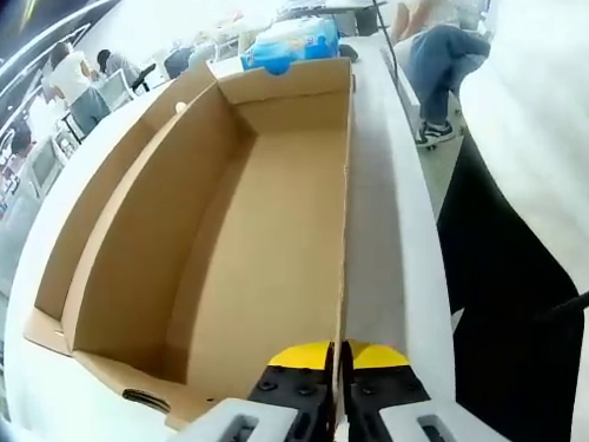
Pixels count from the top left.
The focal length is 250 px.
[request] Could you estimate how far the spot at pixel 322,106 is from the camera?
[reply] 251 millimeters
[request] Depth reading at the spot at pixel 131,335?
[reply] 144 millimeters
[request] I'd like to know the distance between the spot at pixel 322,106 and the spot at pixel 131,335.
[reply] 278 millimeters
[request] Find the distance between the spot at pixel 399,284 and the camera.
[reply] 163 millimeters
